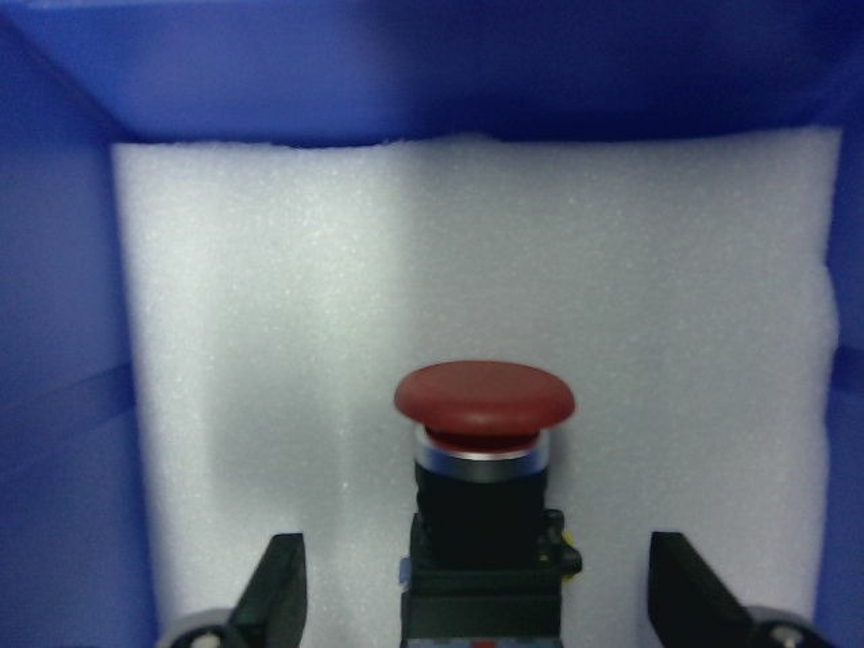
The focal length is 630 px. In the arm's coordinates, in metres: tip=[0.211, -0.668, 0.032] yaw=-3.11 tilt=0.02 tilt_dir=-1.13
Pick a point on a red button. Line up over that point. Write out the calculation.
Red button: pixel (475, 398)
Going straight down, the gripper lands at: (484, 551)
Offset right in the image ~ -0.004 m
Offset up in the image ~ 0.046 m
Image right, in the arm's axes = (cos(yaw), sin(yaw)) = (cos(-3.11), sin(-3.11)) = (-1.000, -0.032)
Image up, in the arm's axes = (-sin(yaw), cos(yaw)) = (0.032, -1.000)
Move = offset right * image right + offset up * image up = -0.004 * (-1.000, -0.032) + 0.046 * (0.032, -1.000) = (0.005, -0.046) m
Goal = tip + move = (0.211, -0.668) + (0.005, -0.046) = (0.216, -0.714) m
Length of the move = sqrt(0.005**2 + (-0.046)**2) = 0.046 m
Lined up before moving (within 0.02 m)? 0.046 >= 0.02, so no
